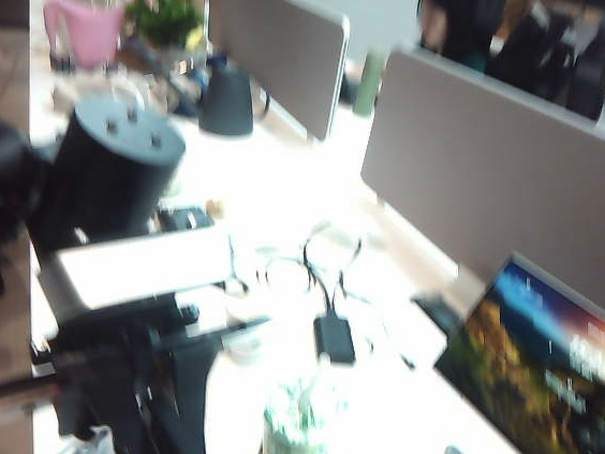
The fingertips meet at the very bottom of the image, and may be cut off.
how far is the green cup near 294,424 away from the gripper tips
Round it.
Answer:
16 inches
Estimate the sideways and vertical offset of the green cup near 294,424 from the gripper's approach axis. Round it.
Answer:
left: 1 inch, down: 12 inches
